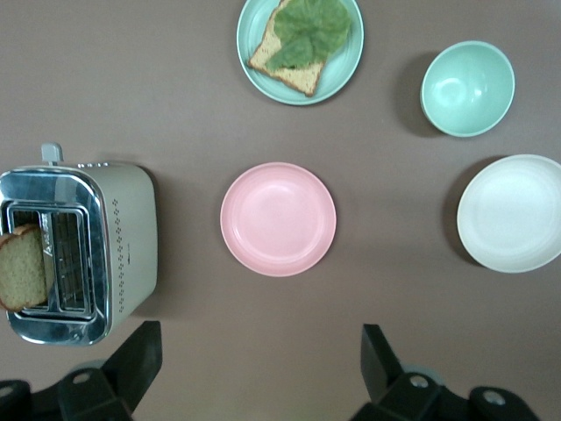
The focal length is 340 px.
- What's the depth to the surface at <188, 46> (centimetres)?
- Around 56.4 cm.
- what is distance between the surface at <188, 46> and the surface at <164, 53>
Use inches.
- Around 1.7 in.
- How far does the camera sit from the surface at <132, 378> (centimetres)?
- Around 12.3 cm.
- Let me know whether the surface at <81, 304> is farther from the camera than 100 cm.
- No.
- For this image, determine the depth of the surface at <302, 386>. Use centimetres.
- Around 65.9 cm.
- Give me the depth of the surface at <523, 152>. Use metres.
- Around 0.562 m.
